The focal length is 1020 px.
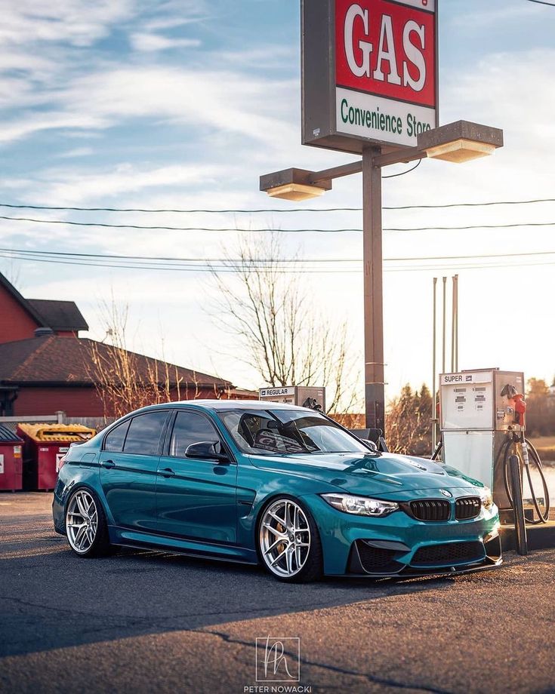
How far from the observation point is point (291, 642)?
19.2ft

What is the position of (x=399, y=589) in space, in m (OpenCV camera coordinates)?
(0.94, 1.86, 7.81)

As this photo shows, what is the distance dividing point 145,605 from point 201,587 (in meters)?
0.89

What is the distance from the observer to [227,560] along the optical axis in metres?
8.68

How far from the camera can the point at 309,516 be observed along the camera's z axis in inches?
314

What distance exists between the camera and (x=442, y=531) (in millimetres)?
8008

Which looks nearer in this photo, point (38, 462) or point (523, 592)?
point (523, 592)

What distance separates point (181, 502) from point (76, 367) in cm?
2846

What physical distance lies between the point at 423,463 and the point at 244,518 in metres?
1.76

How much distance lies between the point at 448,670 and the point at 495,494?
6.45 meters

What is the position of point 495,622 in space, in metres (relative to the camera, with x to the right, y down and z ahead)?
(1.39, 1.75, 6.48)

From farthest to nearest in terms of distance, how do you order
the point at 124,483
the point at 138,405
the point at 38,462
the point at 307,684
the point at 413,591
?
1. the point at 138,405
2. the point at 38,462
3. the point at 124,483
4. the point at 413,591
5. the point at 307,684

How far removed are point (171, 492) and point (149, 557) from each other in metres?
1.08

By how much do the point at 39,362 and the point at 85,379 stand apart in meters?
2.02

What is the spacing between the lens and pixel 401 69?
1406 cm

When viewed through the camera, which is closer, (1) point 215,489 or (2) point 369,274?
(1) point 215,489

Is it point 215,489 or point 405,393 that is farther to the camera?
point 405,393

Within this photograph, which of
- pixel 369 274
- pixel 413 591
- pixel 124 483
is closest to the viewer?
pixel 413 591

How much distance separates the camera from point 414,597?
743 centimetres

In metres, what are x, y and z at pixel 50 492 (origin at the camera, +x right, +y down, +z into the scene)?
(-4.95, 3.18, 22.28)

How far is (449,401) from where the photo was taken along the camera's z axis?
1212 centimetres

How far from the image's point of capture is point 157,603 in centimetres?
711

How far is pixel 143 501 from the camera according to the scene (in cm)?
945
